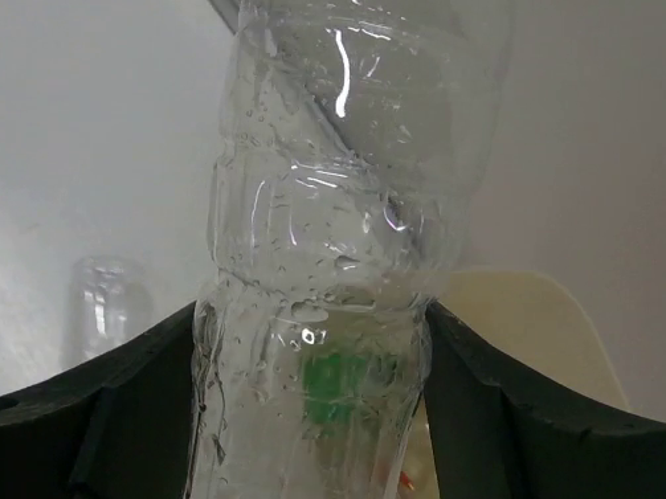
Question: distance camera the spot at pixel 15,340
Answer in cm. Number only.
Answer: 43.1

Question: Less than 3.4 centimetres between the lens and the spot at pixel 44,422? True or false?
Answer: False

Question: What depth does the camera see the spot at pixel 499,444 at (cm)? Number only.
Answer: 7.6

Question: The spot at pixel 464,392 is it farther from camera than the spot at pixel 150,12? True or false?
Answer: False

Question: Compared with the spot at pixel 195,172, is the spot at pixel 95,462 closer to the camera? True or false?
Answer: True

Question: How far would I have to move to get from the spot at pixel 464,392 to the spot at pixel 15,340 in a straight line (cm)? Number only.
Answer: 44.5

